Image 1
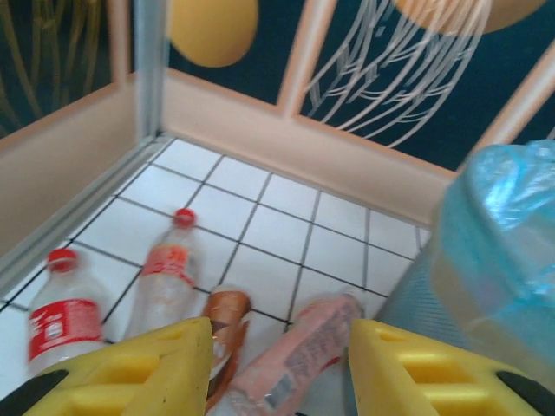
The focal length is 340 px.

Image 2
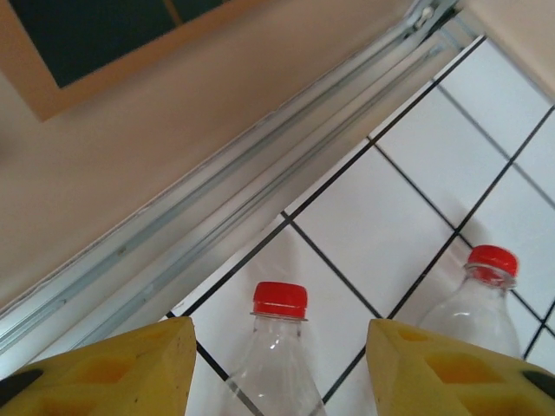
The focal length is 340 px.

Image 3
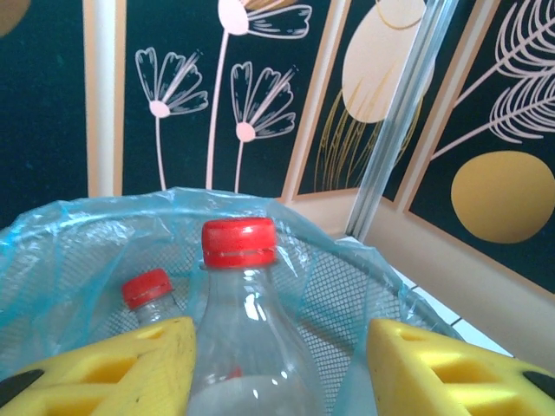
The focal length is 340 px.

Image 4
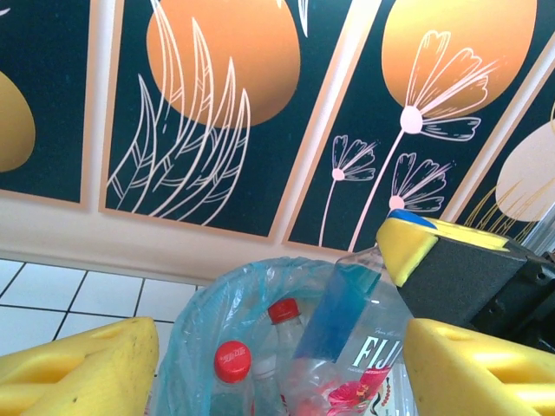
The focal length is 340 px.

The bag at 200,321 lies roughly 18.4 centimeters from the fingertips.
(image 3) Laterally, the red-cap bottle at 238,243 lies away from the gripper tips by 1.5 centimeters left.
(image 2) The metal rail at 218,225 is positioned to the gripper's left.
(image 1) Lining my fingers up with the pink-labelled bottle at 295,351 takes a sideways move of 1.7 centimeters right.
